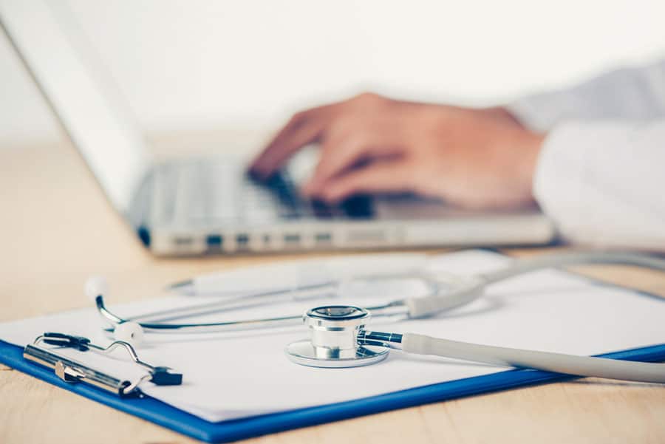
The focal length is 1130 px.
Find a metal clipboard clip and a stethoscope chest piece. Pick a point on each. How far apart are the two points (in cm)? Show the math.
Metal clipboard clip: pixel (91, 374), depth ~ 54.4 cm
Stethoscope chest piece: pixel (335, 339), depth ~ 56.1 cm
Difference across the image ~ 11.8 cm
Depth difference = 56.1 - 54.4 = 1.7 cm
Distance = sqrt(difference across the image**2 + depth difference**2) = sqrt(11.8**2 + 1.7**2) = 11.9 cm
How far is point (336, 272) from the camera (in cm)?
69.1
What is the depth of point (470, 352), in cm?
54.8
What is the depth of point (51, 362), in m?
0.562
